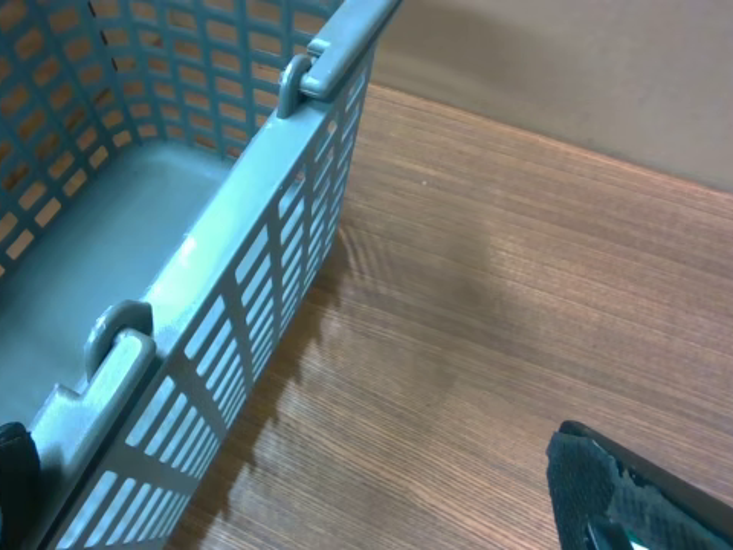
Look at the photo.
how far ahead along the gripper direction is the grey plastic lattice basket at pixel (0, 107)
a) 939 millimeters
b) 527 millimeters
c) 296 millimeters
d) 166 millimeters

c

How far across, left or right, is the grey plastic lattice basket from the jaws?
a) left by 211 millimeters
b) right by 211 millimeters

a

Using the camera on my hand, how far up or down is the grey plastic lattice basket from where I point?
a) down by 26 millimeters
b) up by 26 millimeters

b

